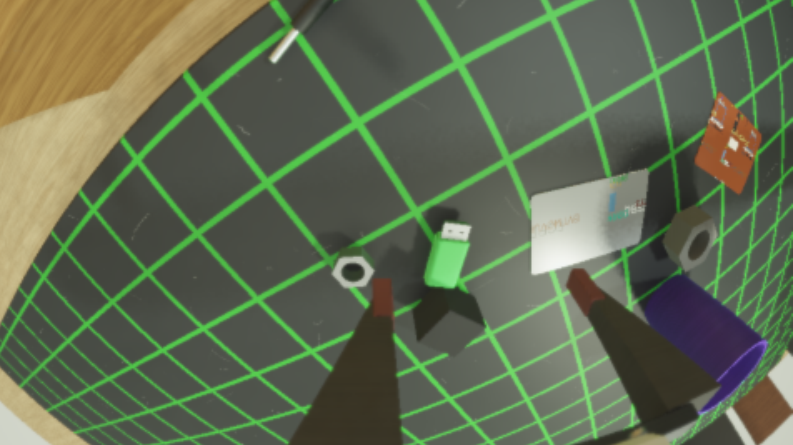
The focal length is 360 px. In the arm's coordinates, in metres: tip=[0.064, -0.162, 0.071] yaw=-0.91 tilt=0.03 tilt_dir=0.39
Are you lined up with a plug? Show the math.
Plug: pixel (447, 254)
Spot straight below the gripper: (449, 206)
Gap right in the image: about -0.001 m
Gap up in the image: about -0.022 m
Image right, in the arm's axes = (cos(yaw), sin(yaw)) = (cos(-0.91), sin(-0.91)) = (0.614, -0.790)
Image up, in the arm's axes = (-sin(yaw), cos(yaw)) = (0.790, 0.614)
Move = gap right * image right + gap up * image up = -0.001 * (0.614, -0.790) + (-0.022) * (0.790, 0.614) = (-0.018, -0.013) m
New position = tip + move = (0.064, -0.162) + (-0.018, -0.013) = (0.046, -0.175) m
Length of the move = sqrt((-0.018)^2 + (-0.013)^2) = 0.022 m
Lined up (within 0.02 m)? 0.022 >= 0.02, so no
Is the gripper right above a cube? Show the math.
Cube: pixel (447, 320)
Spot straight below the gripper: (449, 206)
Gap right in the image: about -0.002 m
Gap up in the image: about -0.053 m
Image right, in the arm's axes = (cos(yaw), sin(yaw)) = (cos(-0.91), sin(-0.91)) = (0.614, -0.790)
Image up, in the arm's axes = (-sin(yaw), cos(yaw)) = (0.790, 0.614)
Move = gap right * image right + gap up * image up = -0.002 * (0.614, -0.790) + (-0.053) * (0.790, 0.614) = (-0.043, -0.031) m
New position = tip + move = (0.064, -0.162) + (-0.043, -0.031) = (0.021, -0.193) m
Length of the move = sqrt((-0.043)^2 + (-0.031)^2) = 0.053 m
Lined up (within 0.02 m)? 0.053 >= 0.02, so no
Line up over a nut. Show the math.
Nut: pixel (352, 275)
Spot straight below the gripper: (449, 206)
Gap right in the image: about -0.051 m
Gap up in the image: about -0.039 m
Image right, in the arm's axes = (cos(yaw), sin(yaw)) = (cos(-0.91), sin(-0.91)) = (0.614, -0.790)
Image up, in the arm's axes = (-sin(yaw), cos(yaw)) = (0.790, 0.614)
Move = gap right * image right + gap up * image up = -0.051 * (0.614, -0.790) + (-0.039) * (0.790, 0.614) = (-0.062, 0.016) m
New position = tip + move = (0.064, -0.162) + (-0.062, 0.016) = (0.002, -0.146) m
Length of the move = sqrt((-0.062)^2 + 0.016^2) = 0.064 m
Lined up before moving (within 0.02 m)? 0.064 >= 0.02, so no
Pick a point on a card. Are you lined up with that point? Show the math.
Card: pixel (587, 220)
Spot straight below the gripper: (449, 206)
Gap right in the image: about 0.087 m
Gap up in the image: about -0.010 m
Image right, in the arm's axes = (cos(yaw), sin(yaw)) = (cos(-0.91), sin(-0.91)) = (0.614, -0.790)
Image up, in the arm's axes = (-sin(yaw), cos(yaw)) = (0.790, 0.614)
Move = gap right * image right + gap up * image up = 0.087 * (0.614, -0.790) + (-0.010) * (0.790, 0.614) = (0.046, -0.075) m
New position = tip + move = (0.064, -0.162) + (0.046, -0.075) = (0.110, -0.237) m
Length of the move = sqrt(0.046^2 + (-0.075)^2) = 0.088 m
Lined up (within 0.02 m)? 0.088 >= 0.02, so no
